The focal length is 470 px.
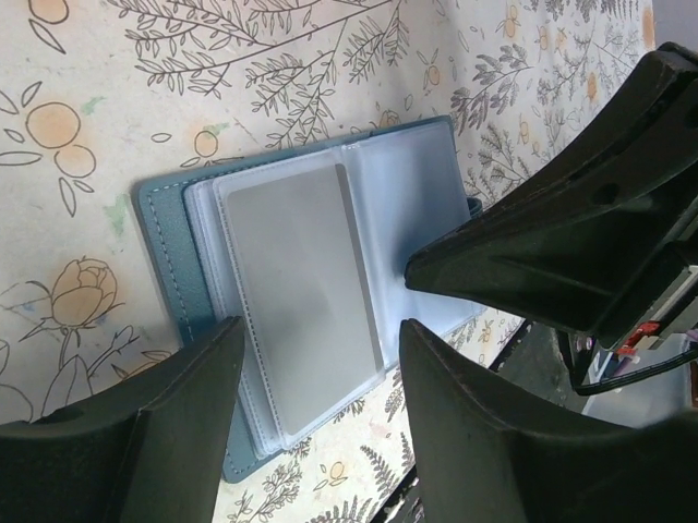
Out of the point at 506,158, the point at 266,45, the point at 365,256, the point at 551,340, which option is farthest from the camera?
the point at 551,340

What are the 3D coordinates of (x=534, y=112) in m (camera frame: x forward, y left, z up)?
(0.311, -0.121, 0.097)

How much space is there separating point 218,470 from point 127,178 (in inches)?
3.28

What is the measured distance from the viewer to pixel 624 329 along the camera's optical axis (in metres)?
0.184

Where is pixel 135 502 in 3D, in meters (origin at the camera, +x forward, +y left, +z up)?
(0.065, 0.031, -0.035)

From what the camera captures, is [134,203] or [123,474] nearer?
[123,474]

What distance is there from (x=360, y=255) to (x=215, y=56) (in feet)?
0.282

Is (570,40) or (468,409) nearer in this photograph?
(468,409)

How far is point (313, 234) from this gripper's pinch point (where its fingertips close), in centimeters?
3.4

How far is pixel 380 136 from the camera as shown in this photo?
195 millimetres

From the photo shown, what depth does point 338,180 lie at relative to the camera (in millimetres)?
173

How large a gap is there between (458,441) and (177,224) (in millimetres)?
100

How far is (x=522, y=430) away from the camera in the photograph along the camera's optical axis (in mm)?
63

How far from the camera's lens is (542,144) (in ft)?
1.056

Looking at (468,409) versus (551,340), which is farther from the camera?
(551,340)

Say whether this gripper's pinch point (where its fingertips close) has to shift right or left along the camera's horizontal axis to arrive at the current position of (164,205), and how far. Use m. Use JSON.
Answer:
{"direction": "left", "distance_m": 0.046}

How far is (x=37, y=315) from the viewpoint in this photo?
0.377ft

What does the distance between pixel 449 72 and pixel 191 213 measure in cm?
16.3

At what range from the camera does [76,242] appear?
4.76 inches

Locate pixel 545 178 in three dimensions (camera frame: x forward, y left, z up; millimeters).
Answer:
(187, -77, 33)

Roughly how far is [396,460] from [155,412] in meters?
0.174

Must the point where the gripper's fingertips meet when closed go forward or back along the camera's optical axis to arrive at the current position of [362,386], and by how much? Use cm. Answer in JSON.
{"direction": "forward", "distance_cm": 4.2}

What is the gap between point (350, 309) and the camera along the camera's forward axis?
181mm

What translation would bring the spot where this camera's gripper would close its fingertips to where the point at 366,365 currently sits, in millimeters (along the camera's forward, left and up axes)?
(42, -16, -22)

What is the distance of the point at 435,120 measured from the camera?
227 mm

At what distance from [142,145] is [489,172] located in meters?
0.199

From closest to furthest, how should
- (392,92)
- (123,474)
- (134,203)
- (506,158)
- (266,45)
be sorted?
(123,474) → (134,203) → (266,45) → (392,92) → (506,158)
